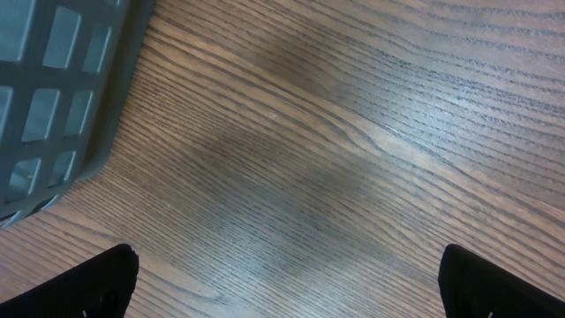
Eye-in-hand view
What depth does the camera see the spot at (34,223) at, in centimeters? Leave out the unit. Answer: 23.6
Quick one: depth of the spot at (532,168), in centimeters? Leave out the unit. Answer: 17.0
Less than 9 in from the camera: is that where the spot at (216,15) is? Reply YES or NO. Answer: YES
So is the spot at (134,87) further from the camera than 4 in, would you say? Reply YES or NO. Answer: YES
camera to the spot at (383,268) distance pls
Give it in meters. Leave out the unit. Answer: 0.194
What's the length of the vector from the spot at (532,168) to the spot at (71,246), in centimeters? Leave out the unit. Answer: 33.8
